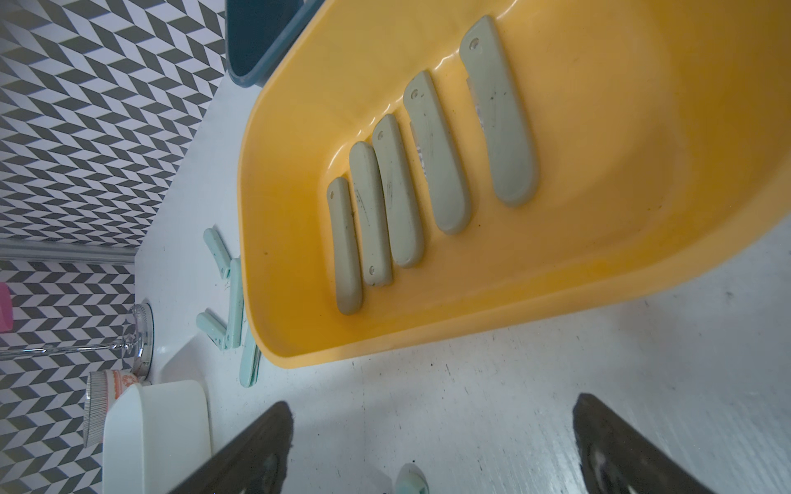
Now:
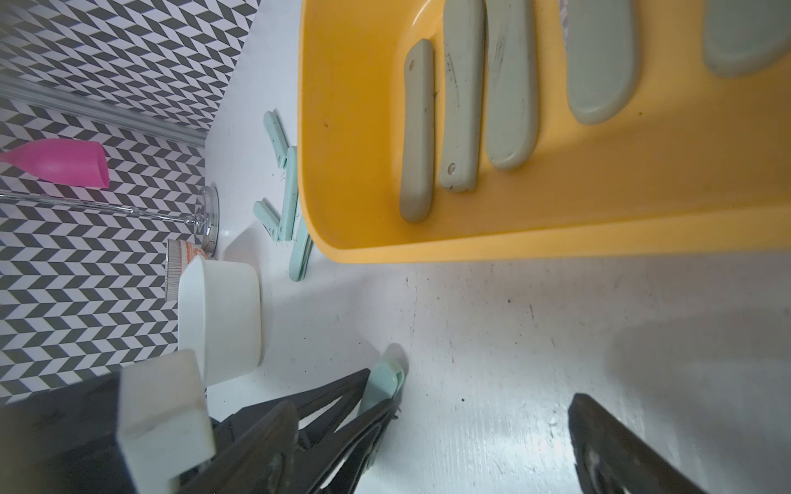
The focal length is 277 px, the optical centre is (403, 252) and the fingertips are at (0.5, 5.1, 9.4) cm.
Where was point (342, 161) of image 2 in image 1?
[280, 275]
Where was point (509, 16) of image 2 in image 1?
[392, 168]
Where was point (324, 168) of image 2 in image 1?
[265, 285]
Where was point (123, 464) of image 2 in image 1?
out of view
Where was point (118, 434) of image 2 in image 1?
out of view
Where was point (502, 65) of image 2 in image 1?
[392, 199]
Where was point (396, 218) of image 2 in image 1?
[335, 314]
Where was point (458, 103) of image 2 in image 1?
[368, 223]
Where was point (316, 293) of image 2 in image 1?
[270, 395]
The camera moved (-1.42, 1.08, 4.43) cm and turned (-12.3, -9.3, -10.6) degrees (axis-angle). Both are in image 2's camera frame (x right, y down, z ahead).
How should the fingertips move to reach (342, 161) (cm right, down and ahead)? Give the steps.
Same point in image 1: (280, 275)
Lens distortion: small, but non-square pixels can throw off triangulation
Depth ≈ 17.0 cm
Right of the camera ≈ -3.8 cm
Down from the camera ≈ -5.3 cm
Offset = (right, down, depth) - fingertips = (-3.8, -5.3, 17.0) - (0.5, 5.1, 9.4) = (-4.3, -10.4, 7.6) cm
If I closed now, would that point be between the fingertips? no
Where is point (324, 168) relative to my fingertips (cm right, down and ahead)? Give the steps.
Same point in image 1: (265, 285)
Lens distortion: small, but non-square pixels can throw off triangulation
Depth ≈ 16.1 cm
Right of the camera ≈ -4.6 cm
Down from the camera ≈ -4.6 cm
Offset = (right, down, depth) - fingertips = (-4.6, -4.6, 16.1) - (0.5, 5.1, 9.4) = (-5.1, -9.7, 6.7) cm
If I closed now, would that point be between the fingertips? no
